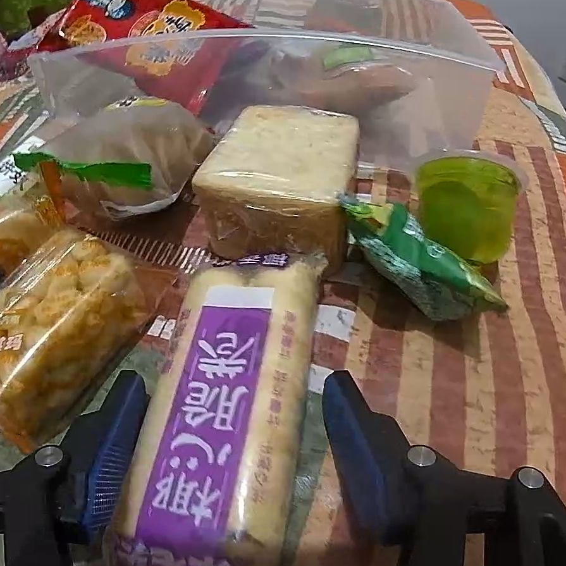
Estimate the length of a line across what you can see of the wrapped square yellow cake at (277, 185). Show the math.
Physical size ≈ 5.3 cm
Edge pixels: (195, 175), (343, 194)
Apparent size = √((343 − 195)² + (194 − 175)²) = 149 px
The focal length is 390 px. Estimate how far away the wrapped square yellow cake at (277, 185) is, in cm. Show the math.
Distance from the camera = focal length × physical size ÷ apparent size = 390 × 5.3 ÷ 149 = 13.9 cm
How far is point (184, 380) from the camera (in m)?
0.104
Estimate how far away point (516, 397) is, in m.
0.103
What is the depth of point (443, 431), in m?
0.101
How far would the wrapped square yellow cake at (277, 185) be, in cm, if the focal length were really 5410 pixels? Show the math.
Distance from the camera = focal length × physical size ÷ apparent size = 5410 × 5.3 ÷ 149 = 192.4 cm
